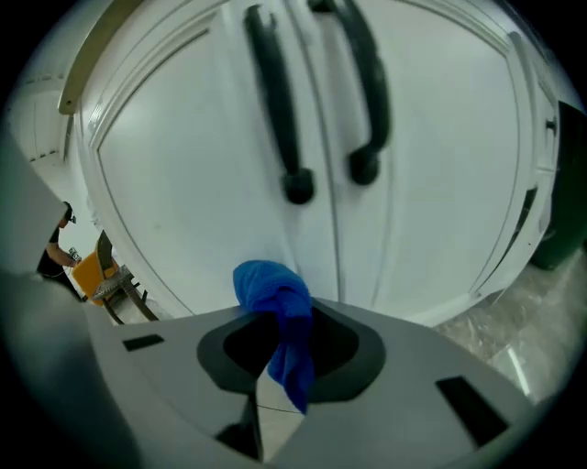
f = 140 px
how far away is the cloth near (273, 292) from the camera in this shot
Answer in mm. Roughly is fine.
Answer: 80 millimeters
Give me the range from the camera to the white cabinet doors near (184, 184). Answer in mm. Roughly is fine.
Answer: 83 millimeters
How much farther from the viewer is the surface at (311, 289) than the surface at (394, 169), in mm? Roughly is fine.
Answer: 55 millimeters
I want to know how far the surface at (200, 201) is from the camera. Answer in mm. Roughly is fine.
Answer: 89 millimeters
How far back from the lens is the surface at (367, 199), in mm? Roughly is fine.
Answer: 78 millimeters
